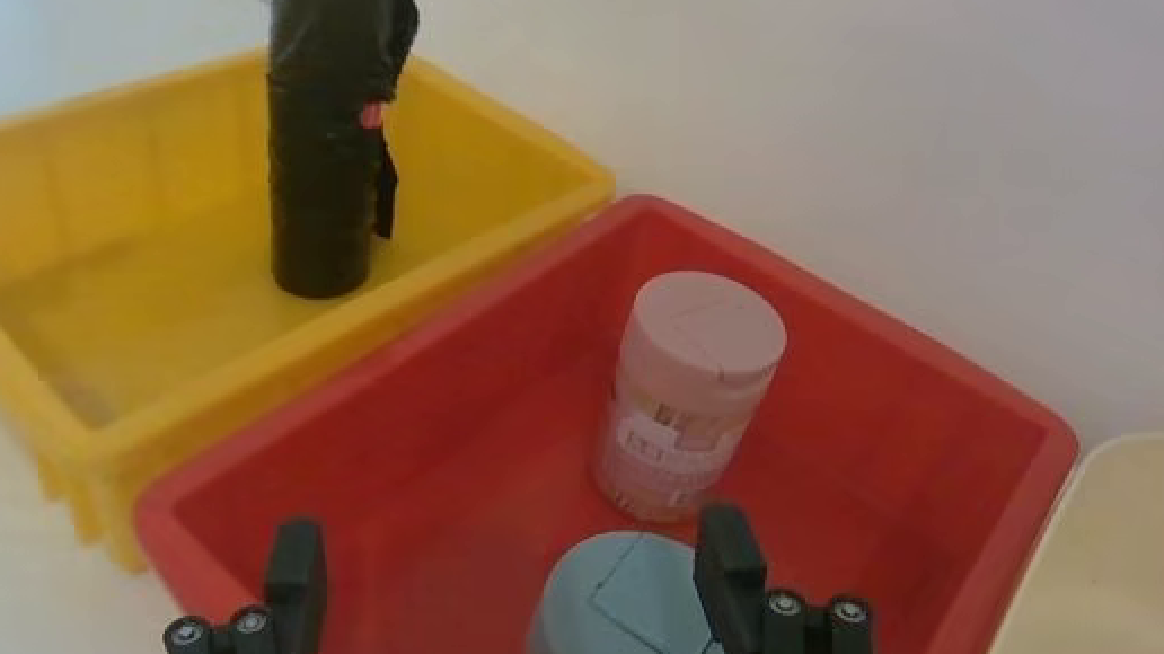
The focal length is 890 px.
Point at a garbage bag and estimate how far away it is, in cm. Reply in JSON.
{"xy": [344, 7], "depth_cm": 29.9}
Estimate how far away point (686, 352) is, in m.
0.269
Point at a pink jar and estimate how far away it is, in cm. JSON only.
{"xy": [704, 343], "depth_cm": 27.3}
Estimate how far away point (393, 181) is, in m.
0.389
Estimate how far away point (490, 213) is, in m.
0.408
